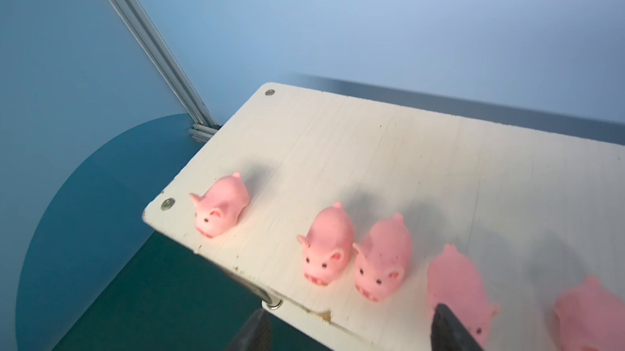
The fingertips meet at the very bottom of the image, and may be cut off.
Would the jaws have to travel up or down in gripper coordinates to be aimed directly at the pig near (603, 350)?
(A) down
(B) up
(A) down

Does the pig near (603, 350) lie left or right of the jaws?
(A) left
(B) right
(B) right

